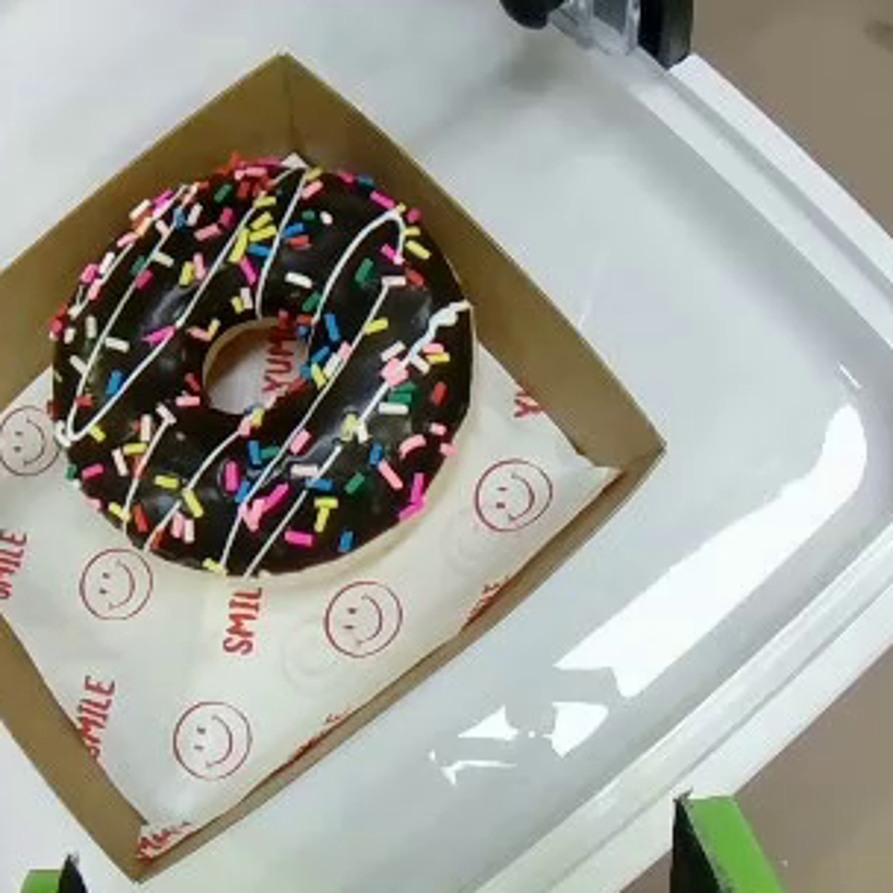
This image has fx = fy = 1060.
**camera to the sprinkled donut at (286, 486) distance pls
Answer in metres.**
0.211 m

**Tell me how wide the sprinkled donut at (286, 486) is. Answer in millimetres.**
91 mm

